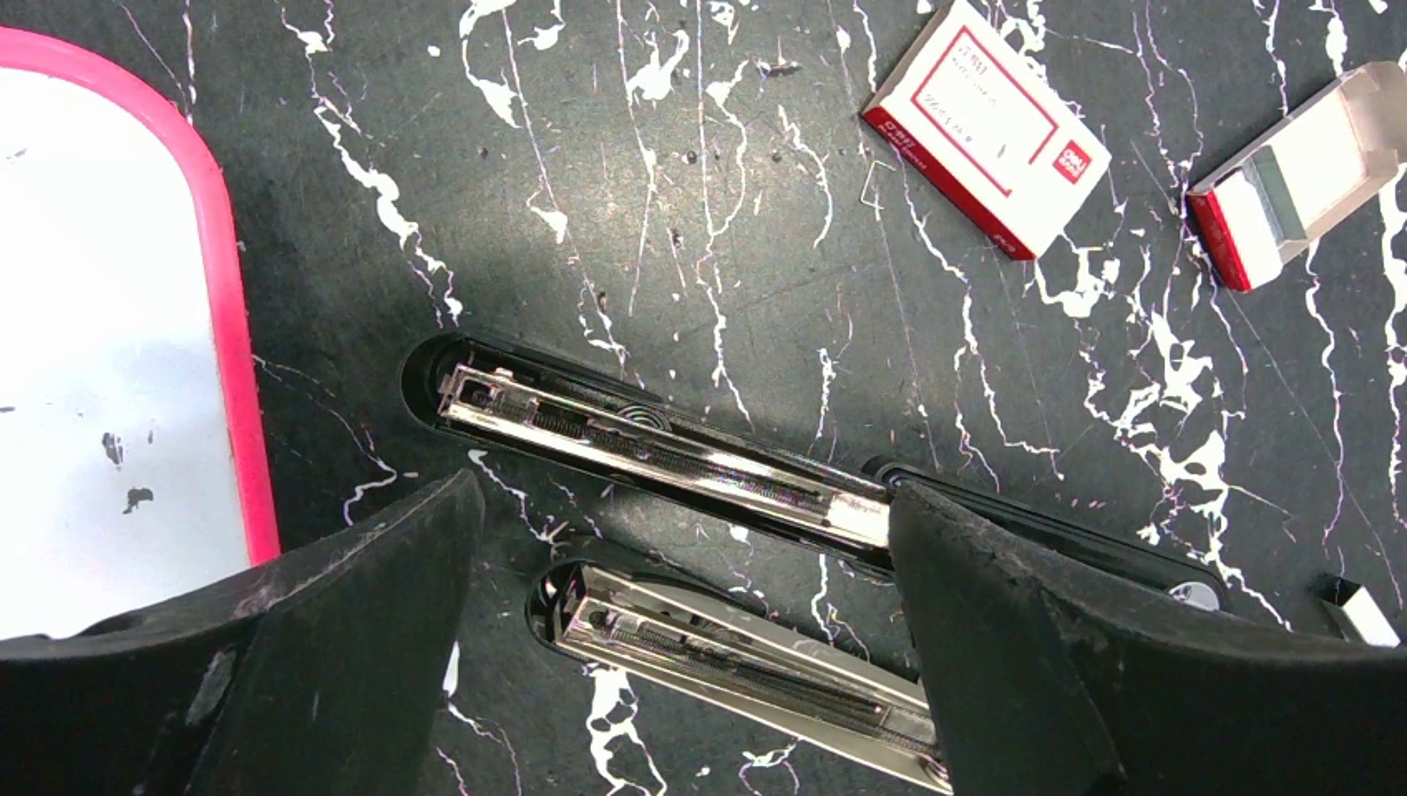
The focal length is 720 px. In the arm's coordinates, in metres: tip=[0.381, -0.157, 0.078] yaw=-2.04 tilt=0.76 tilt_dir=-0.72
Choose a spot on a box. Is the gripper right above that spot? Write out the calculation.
Box: at (964, 108)
Going straight down, the gripper lands at: (649, 454)
Gap right in the image ≈ 0.092 m
Gap up in the image ≈ 0.093 m
Image right, in the arm's axes = (cos(yaw), sin(yaw)) = (cos(-2.04), sin(-2.04)) = (-0.452, -0.892)
Image up, in the arm's axes = (-sin(yaw), cos(yaw)) = (0.892, -0.452)
Move = gap right × image right + gap up × image up = 0.092 × (-0.452, -0.892) + 0.093 × (0.892, -0.452) = (0.041, -0.124) m
Target = tip + move = (0.381, -0.157) + (0.041, -0.124) = (0.422, -0.281) m
Distance to move = √(0.041² + (-0.124)²) = 0.131 m
Lined up (within 0.02 m)? 0.131 ≥ 0.02, so no
